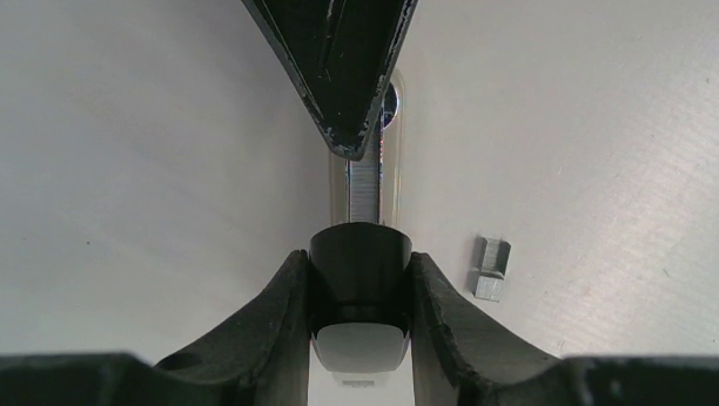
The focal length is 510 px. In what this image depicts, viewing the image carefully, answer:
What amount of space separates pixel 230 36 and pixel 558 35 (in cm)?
16.0

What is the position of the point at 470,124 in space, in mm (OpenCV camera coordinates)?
(55, -39, 250)

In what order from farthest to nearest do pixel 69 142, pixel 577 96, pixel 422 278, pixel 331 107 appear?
pixel 69 142, pixel 577 96, pixel 331 107, pixel 422 278

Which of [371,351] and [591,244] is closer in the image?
[371,351]

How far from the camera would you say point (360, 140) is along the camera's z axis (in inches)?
7.19

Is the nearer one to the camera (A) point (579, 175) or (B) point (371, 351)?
(B) point (371, 351)

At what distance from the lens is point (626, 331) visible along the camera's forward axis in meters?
0.260

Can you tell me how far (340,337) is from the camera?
13.1 cm

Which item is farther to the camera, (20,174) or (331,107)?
(20,174)

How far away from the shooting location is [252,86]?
255 millimetres

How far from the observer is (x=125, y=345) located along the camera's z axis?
0.919 ft

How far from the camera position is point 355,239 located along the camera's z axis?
0.135 m

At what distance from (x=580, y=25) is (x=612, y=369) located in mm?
245

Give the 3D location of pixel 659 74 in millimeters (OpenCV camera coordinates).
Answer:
(146, -62, 241)

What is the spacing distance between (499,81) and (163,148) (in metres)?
0.173

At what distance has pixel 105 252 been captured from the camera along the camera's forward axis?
0.273 metres

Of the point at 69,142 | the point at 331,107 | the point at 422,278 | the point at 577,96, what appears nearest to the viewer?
the point at 422,278

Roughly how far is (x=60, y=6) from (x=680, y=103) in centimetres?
31.1

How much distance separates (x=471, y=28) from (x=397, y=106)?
5.2 centimetres

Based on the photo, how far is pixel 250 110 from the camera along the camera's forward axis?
25.7 centimetres

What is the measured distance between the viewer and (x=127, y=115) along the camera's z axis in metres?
0.261

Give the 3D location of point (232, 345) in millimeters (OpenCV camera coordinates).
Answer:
(-20, 23, 81)

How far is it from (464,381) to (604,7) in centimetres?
23.6
